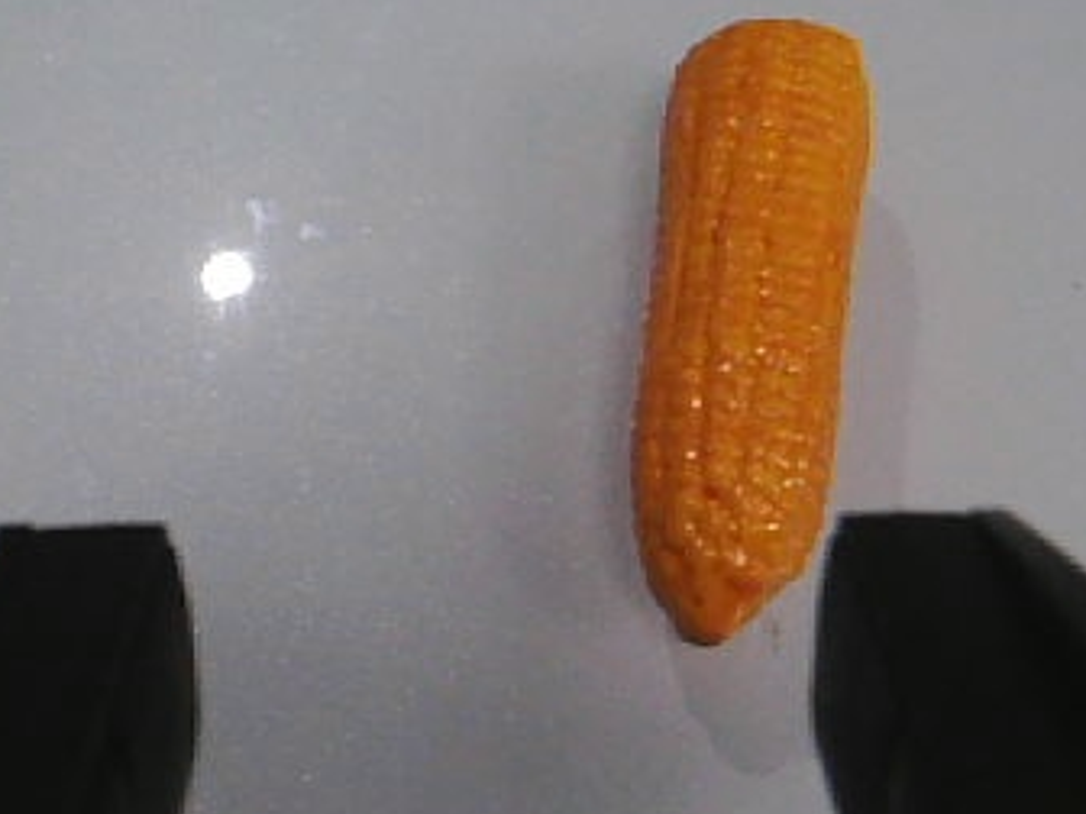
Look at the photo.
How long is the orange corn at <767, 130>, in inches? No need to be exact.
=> 5 in
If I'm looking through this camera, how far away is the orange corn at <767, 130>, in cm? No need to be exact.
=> 33 cm
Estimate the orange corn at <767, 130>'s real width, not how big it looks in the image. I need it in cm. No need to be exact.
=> 4 cm
